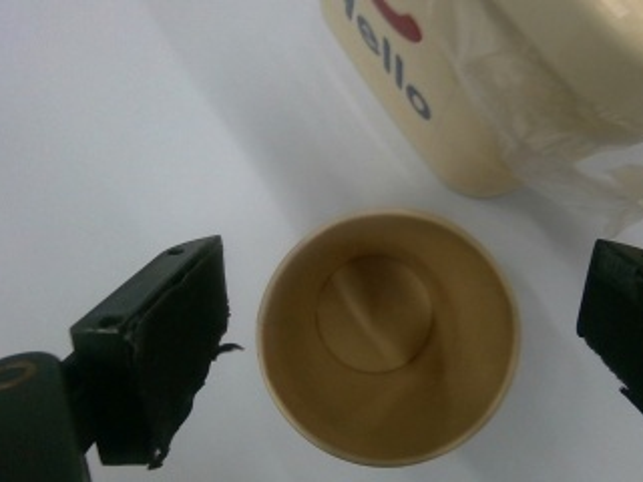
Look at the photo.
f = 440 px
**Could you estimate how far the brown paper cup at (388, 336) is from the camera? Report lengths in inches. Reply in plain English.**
The brown paper cup at (388, 336) sits 7.9 in from the camera.

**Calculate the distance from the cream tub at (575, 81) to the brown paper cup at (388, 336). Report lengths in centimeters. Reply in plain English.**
Measured point to point, the cream tub at (575, 81) and the brown paper cup at (388, 336) are 14.6 cm apart.

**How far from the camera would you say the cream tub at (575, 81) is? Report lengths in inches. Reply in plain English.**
In camera coordinates, the cream tub at (575, 81) has a depth of 2.9 in.

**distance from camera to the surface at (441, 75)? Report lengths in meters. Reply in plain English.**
From where the picture was taken, the surface at (441, 75) is about 0.130 m away.

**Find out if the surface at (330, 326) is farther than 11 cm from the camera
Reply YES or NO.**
YES

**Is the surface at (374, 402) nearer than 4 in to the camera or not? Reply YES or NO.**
NO

